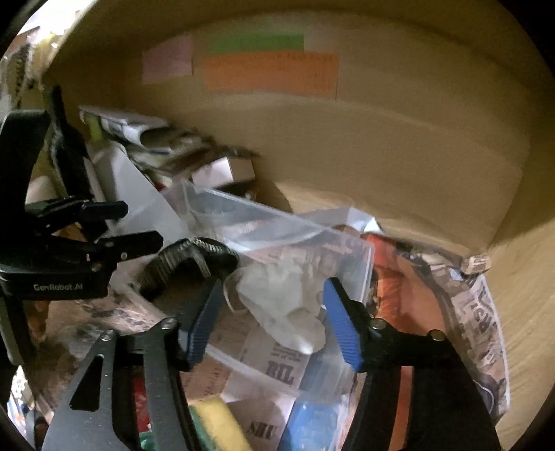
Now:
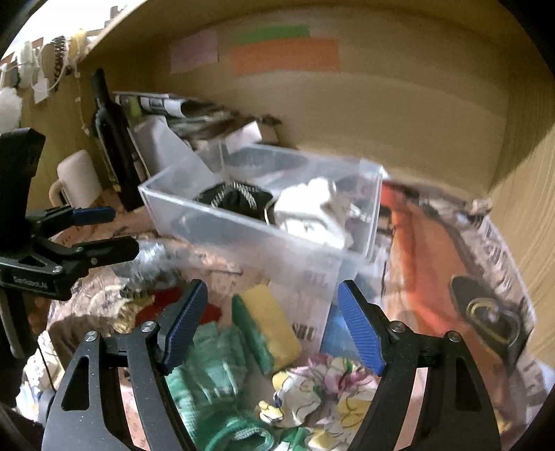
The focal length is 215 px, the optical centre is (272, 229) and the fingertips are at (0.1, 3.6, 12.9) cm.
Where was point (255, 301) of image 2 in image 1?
[209, 416]
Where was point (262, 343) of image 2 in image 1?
out of view
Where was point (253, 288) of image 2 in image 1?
[206, 398]
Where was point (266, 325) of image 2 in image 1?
[221, 440]
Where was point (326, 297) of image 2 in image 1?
[290, 394]
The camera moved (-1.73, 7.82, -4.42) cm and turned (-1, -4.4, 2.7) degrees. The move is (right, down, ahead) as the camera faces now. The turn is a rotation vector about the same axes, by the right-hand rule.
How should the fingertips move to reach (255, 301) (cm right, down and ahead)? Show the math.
Match in image 1: (209, 416)
Lens distortion: too large to triangulate
Depth by eye: about 15.2 cm
Right of the camera: about -1.3 cm
Down from the camera: about 5.3 cm
From the fingertips = (right, down, depth) - fingertips = (-1.3, 5.3, 15.2) - (0.1, 3.6, 12.9) = (-1.4, 1.7, 2.3) cm
Is that point where the fingertips would close? no
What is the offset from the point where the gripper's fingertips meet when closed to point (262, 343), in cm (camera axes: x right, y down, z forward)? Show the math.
Match in image 1: out of view, so can't triangulate
Depth by eye: about 13.0 cm
Right of the camera: about -0.7 cm
Down from the camera: about 7.7 cm
From the fingertips = (right, down, depth) - fingertips = (-0.7, 7.7, 13.0) - (0.1, 3.6, 12.9) = (-0.8, 4.1, 0.1) cm
Is that point where the fingertips would close? no
